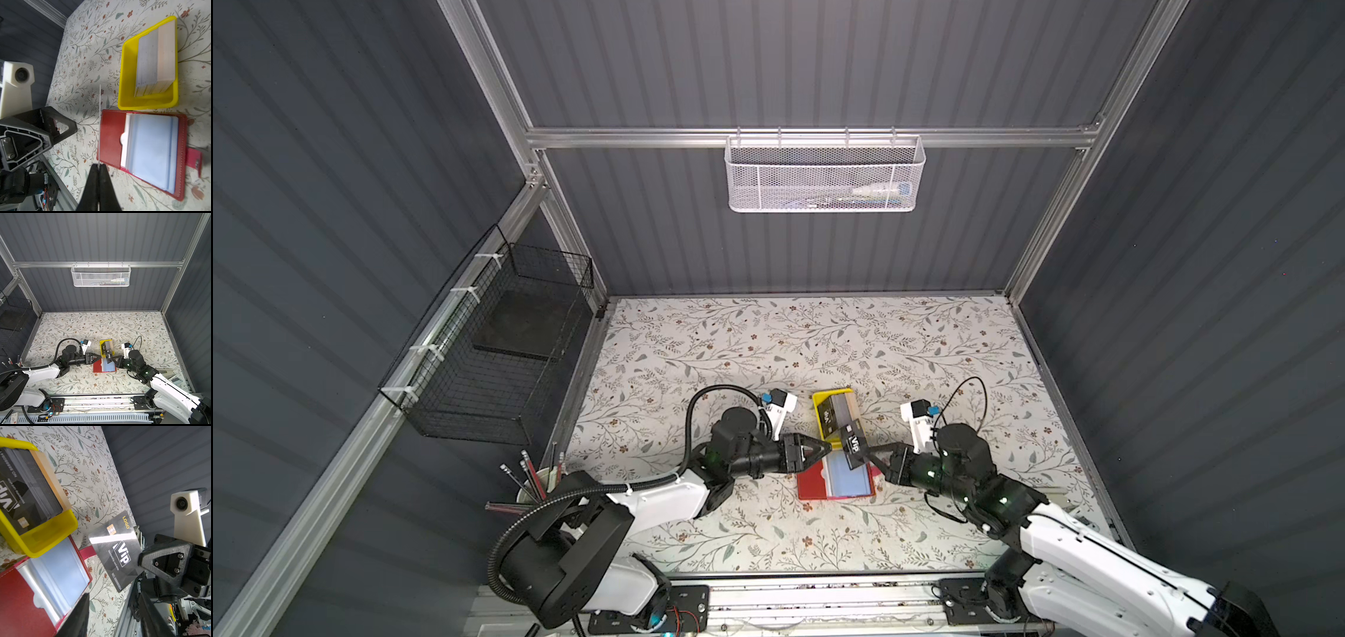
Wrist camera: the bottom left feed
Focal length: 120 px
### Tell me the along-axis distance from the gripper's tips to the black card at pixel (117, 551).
5.7 centimetres

